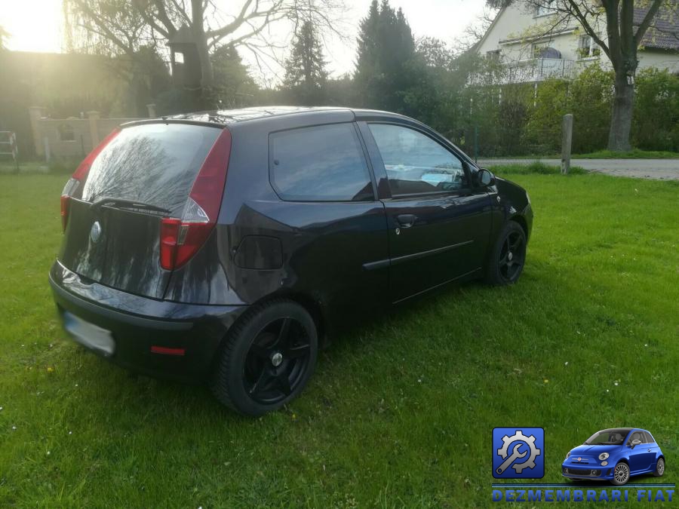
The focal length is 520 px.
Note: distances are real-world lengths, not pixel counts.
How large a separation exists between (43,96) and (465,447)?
121 ft

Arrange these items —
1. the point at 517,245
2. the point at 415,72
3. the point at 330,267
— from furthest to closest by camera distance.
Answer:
the point at 415,72 > the point at 517,245 > the point at 330,267

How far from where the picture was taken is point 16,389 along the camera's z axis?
3.10m

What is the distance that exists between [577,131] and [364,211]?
2164 cm

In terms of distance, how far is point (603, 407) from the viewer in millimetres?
2957

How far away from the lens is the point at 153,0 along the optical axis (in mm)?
19969

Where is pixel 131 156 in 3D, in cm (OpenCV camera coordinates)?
(-119, -56, 300)

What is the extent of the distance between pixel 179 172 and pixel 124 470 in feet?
4.84

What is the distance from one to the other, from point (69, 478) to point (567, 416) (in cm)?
253

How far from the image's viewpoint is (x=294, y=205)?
2902 mm

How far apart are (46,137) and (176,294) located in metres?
24.5

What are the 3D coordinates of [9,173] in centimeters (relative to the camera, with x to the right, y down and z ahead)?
(-1014, -248, 1608)

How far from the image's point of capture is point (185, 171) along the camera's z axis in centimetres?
271

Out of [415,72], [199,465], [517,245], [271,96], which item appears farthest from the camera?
[271,96]

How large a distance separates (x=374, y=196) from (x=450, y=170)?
1.09m

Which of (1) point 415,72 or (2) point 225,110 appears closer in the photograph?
(2) point 225,110

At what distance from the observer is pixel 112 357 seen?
2.68 meters

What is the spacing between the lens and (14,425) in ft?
9.06

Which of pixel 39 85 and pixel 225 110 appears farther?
pixel 39 85

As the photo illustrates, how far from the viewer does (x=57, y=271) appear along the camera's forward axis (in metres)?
3.09

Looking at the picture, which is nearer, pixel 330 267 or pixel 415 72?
pixel 330 267

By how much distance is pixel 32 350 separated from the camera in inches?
142

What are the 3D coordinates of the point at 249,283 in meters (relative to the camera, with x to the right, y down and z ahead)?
(-0.46, 0.15, 2.65)
